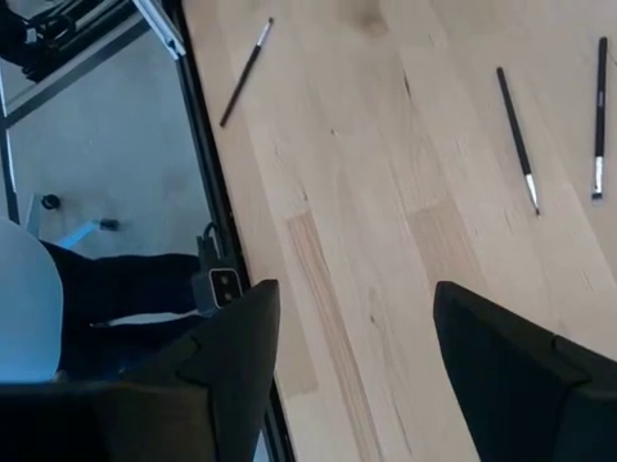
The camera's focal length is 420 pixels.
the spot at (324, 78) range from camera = 45.5 centimetres
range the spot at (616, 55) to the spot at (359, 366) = 35.7 centimetres
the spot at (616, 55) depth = 33.8 centimetres
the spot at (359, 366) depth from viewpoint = 40.9 centimetres
